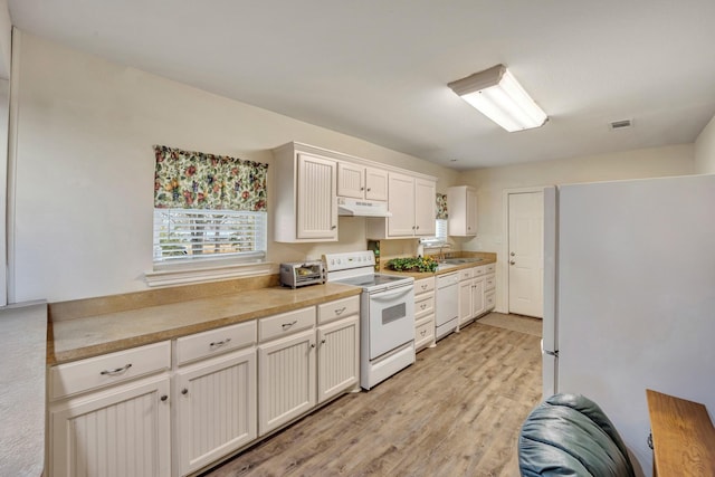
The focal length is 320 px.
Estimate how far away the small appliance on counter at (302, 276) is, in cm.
273.4
